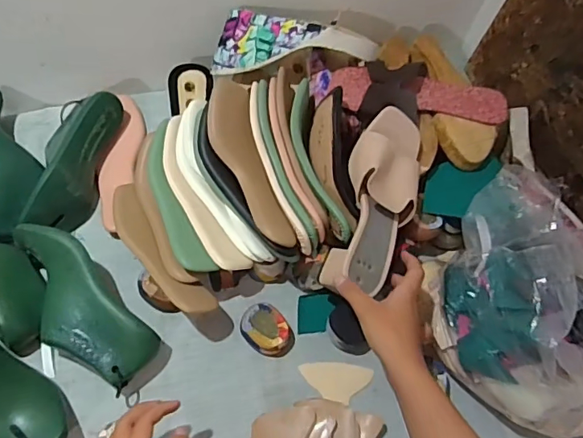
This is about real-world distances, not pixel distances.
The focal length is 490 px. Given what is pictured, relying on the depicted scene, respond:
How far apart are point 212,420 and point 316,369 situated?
135 mm

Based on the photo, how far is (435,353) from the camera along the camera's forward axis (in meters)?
0.593

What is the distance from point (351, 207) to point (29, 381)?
16.26 inches

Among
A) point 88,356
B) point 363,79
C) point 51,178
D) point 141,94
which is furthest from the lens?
point 141,94

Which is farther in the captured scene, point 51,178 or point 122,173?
point 122,173

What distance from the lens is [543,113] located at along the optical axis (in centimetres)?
71.1

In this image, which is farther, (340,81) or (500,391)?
(340,81)

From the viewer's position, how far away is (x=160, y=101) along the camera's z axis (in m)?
0.780

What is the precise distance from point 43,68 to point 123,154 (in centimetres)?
16.8

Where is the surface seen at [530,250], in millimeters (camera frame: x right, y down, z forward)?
(248, 33, 524)

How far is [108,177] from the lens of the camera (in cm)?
69.6

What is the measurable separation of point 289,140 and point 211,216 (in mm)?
139

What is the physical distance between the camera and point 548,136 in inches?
27.78

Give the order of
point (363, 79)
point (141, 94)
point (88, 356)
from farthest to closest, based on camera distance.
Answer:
point (141, 94) > point (363, 79) > point (88, 356)

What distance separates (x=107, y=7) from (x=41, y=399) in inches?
19.89

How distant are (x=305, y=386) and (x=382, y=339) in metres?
0.152

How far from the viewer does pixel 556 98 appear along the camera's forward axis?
68.6cm

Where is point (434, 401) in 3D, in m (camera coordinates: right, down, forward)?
(0.129, 0.165, 0.451)

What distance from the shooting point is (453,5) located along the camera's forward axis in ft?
2.784

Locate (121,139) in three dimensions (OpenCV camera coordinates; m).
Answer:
(-0.251, -0.117, 0.716)

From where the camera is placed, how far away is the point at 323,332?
0.614 meters

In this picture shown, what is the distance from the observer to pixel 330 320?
0.611m

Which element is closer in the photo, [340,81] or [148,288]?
[148,288]
